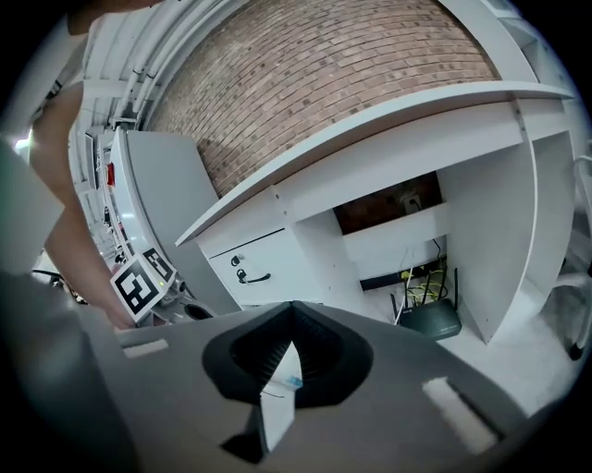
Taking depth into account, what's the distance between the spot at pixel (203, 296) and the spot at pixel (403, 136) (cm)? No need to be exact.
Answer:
~92 centimeters
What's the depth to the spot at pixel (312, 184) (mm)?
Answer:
Depth: 219 millimeters.
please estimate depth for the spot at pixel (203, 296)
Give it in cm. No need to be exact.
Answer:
63 centimeters.
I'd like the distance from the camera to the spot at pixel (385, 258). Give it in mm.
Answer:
Somewhere near 686 millimeters.
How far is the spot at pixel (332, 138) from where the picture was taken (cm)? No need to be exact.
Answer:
Depth: 12 centimeters.
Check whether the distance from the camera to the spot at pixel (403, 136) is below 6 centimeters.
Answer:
nope
